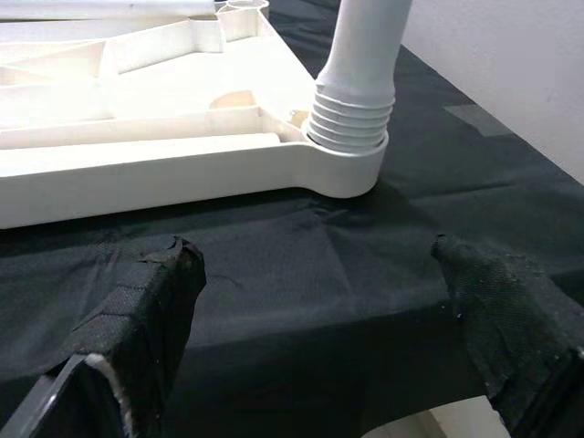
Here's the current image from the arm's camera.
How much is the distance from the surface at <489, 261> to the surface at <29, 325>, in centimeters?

Roughly 18.7 cm.

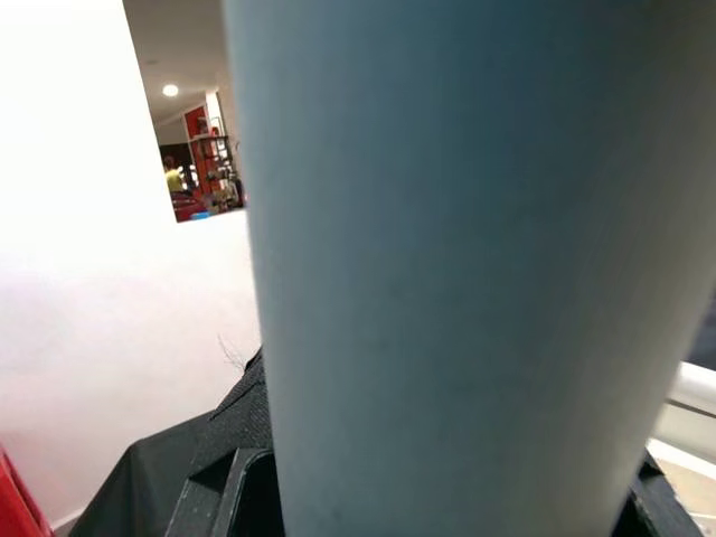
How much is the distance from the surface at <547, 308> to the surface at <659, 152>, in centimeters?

Roughly 1.7 cm.

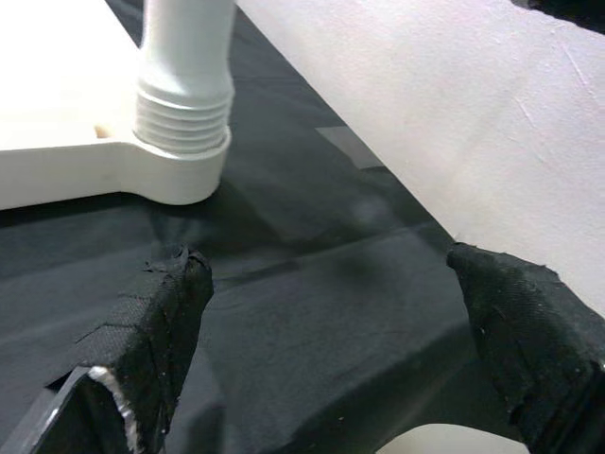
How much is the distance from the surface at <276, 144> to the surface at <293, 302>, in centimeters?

Roughly 15.6 cm.

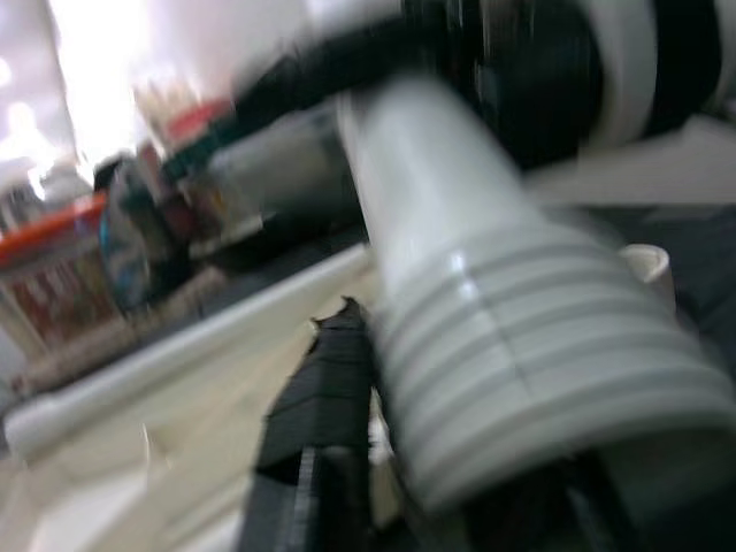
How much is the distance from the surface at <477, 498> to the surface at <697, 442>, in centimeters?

Roughly 3.0 cm.

